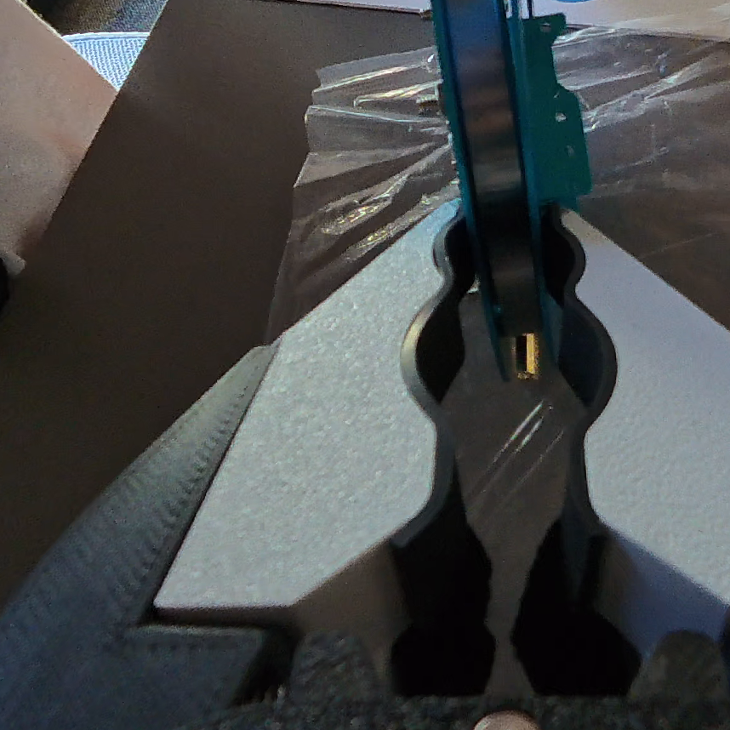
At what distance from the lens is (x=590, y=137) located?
221 mm

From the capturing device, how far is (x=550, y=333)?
0.145m

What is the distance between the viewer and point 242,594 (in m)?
0.072

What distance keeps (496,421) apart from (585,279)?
0.100m

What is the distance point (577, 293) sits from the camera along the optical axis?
10.1 centimetres

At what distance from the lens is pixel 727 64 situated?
207mm

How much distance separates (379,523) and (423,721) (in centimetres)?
2.2

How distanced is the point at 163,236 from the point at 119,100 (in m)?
0.085

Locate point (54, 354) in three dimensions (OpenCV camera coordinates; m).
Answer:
(-0.104, -0.007, 0.273)

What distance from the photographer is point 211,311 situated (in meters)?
0.254

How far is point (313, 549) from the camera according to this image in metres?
0.074

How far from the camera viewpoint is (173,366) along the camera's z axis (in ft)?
0.826

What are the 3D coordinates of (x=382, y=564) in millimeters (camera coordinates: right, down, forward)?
(3, 19, 72)

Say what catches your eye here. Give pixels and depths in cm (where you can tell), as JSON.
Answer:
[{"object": "blue disc assembly", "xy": [495, 140], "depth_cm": 11.3}, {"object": "clear plastic bag", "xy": [685, 140]}]
